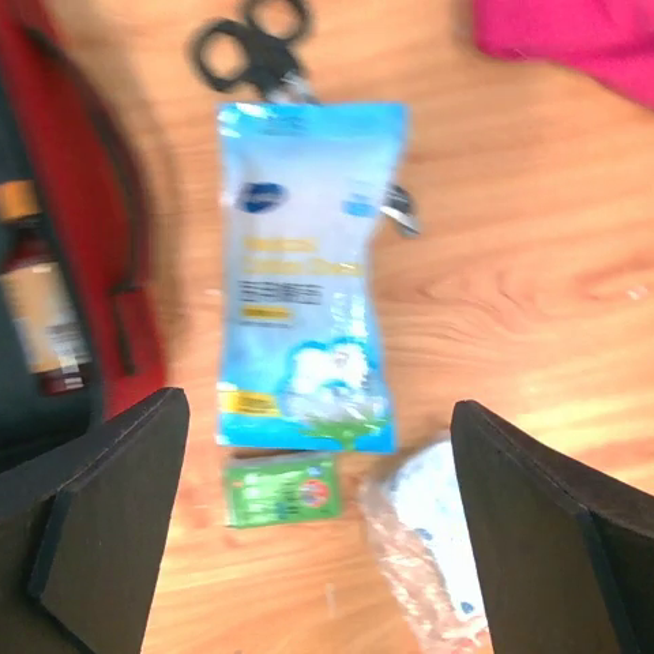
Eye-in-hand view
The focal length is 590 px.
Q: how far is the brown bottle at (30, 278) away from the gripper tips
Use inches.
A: 6.9 inches.
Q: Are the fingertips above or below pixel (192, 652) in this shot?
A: Above.
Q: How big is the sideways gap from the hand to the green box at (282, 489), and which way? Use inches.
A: 0.8 inches to the left.
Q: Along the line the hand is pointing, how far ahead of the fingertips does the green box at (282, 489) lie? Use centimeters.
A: 5.1 centimeters.
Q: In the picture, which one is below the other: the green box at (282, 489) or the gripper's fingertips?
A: The green box at (282, 489).
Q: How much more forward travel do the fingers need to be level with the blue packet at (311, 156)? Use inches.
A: 6.6 inches.
